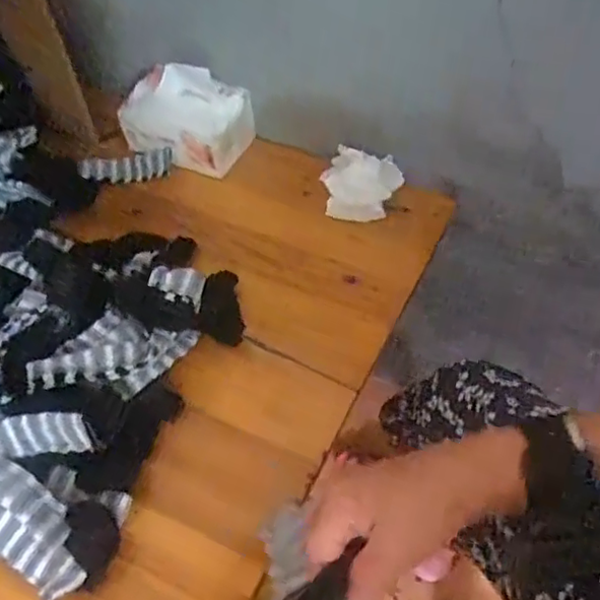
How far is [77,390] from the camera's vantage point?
53.2 centimetres

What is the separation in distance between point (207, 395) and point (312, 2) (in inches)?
15.01

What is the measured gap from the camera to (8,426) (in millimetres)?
484

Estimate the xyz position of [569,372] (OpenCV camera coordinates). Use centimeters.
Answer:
(35.1, 9.4, 81.6)

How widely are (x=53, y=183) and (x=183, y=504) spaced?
1.225 ft

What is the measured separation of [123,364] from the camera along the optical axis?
516 mm

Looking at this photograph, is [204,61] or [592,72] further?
[204,61]

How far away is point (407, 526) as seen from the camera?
0.350 m

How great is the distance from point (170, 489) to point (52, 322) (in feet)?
0.564

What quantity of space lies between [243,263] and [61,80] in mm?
293

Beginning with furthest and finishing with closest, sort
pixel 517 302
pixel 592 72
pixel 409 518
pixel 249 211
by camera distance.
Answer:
pixel 517 302 → pixel 249 211 → pixel 592 72 → pixel 409 518

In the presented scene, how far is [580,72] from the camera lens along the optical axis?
529mm

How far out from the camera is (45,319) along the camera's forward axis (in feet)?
1.753

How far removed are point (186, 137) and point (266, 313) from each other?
23.3 centimetres

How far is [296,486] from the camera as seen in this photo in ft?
1.693

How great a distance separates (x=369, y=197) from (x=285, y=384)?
0.230 meters

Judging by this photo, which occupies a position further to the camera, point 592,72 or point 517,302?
point 517,302

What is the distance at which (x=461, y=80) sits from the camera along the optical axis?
0.602 meters

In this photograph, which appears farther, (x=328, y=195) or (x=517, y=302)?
(x=517, y=302)

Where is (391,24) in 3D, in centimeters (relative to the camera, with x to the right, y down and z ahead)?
(8.3, -24.9, 57.0)

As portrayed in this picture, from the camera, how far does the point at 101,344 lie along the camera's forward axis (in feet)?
1.714

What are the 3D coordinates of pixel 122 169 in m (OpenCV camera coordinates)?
(-0.206, -0.152, 0.736)

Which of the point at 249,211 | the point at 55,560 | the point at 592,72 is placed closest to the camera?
the point at 55,560
